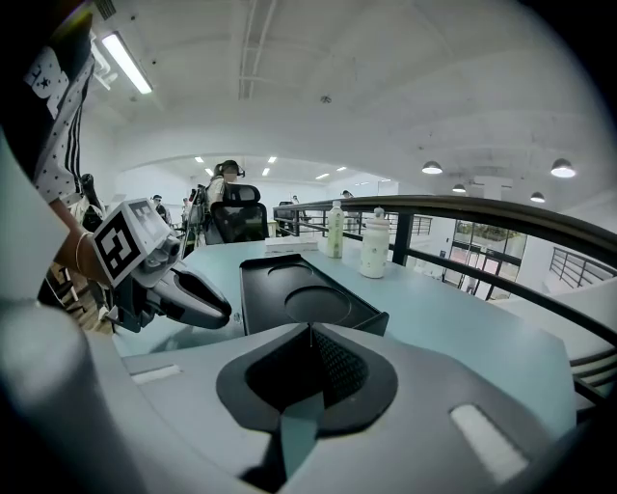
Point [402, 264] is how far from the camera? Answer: That's 0.581 metres.
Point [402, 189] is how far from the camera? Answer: That's 4.294 metres.
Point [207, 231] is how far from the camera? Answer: That's 0.932 metres.
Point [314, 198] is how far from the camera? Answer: That's 5.116 metres.
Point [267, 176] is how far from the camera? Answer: That's 4.460 metres.
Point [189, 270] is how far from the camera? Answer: That's 0.182 metres.
